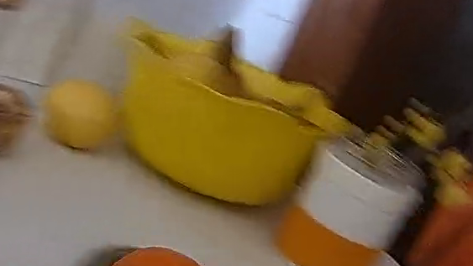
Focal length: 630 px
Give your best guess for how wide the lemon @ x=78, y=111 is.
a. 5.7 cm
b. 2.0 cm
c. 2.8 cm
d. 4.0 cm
a. 5.7 cm
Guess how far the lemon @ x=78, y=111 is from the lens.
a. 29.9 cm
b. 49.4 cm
b. 49.4 cm
